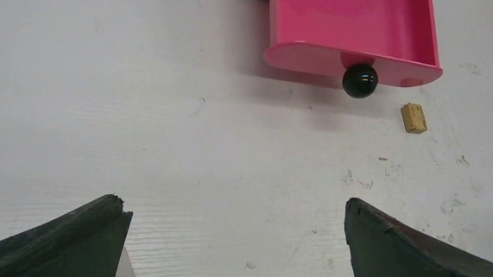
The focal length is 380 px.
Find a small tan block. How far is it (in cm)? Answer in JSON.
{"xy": [413, 117], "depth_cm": 42.7}
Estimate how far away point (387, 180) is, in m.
0.395
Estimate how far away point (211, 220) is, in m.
0.311
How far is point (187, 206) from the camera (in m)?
0.309
